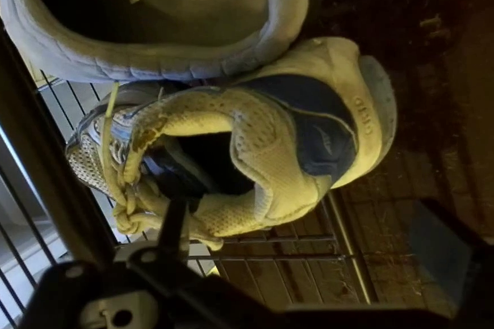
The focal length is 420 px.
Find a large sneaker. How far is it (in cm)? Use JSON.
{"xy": [247, 146], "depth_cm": 17.3}
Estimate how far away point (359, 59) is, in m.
0.21
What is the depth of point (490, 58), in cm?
32.0
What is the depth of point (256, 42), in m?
0.21
